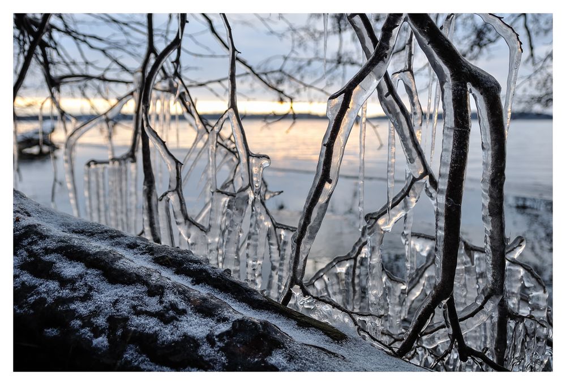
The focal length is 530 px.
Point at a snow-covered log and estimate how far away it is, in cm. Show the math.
Location: (152, 309)
Endpoints: (13, 276), (418, 369)
Size in pixels = √((418 − 13)² + (369 − 276)²) = 416 px
Real size ≈ 110.0 cm
Depth = focal length × real size / size in pixels = 530 × 110.0 / 416 = 140.1 cm
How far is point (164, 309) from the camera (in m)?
1.40
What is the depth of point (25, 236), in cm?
158.0
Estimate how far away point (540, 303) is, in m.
2.07
